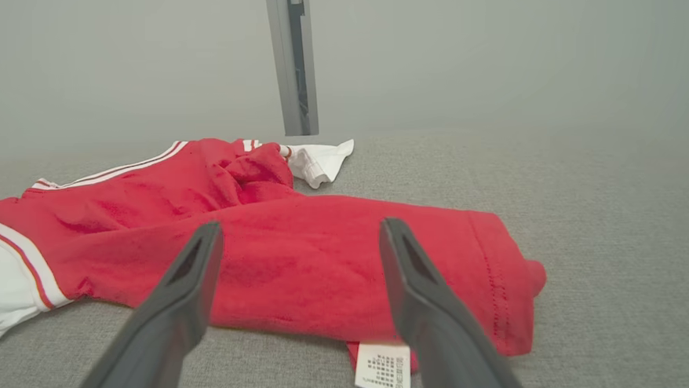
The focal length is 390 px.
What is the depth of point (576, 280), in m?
0.231
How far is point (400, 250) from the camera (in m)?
0.091
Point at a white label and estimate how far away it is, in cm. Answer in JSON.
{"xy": [384, 371], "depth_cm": 18.4}
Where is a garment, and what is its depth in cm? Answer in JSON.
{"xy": [279, 236], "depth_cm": 24.0}
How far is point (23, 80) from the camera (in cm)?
78.6
